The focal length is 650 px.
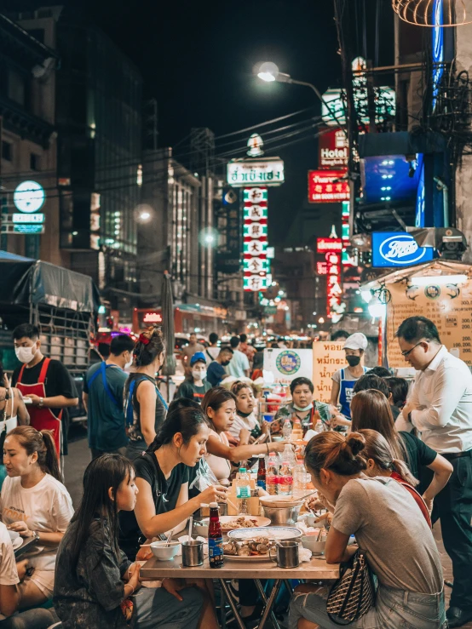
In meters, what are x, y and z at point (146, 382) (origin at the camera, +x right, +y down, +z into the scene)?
(-0.85, 0.65, 6.20)

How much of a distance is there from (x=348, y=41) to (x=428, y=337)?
8773mm

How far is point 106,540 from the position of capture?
3.56m

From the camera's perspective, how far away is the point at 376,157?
41.2ft

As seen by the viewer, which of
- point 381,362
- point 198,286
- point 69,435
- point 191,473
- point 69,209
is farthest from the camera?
point 198,286

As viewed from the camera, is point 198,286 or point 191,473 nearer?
point 191,473

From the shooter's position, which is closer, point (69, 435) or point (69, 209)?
point (69, 435)

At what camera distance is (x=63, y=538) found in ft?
11.8

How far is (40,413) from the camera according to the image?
25.3 feet

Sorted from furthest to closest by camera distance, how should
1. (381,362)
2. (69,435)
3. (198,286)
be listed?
1. (198,286)
2. (69,435)
3. (381,362)

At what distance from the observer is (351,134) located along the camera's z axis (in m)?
16.1

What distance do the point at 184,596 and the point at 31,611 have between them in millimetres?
1115

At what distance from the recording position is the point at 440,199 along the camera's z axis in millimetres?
10484

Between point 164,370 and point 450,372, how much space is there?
11653mm

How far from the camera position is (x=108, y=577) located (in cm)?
351

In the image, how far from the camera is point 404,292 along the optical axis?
9305 millimetres

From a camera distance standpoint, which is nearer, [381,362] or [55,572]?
[55,572]

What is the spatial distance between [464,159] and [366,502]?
324 inches

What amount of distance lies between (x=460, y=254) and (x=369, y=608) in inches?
259

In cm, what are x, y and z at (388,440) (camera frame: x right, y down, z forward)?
(110, 91, 469)

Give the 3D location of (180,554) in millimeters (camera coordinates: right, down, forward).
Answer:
(-338, 1454, 3926)

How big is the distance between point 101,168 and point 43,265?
35.7 m

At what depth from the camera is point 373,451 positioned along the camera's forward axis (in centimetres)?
384
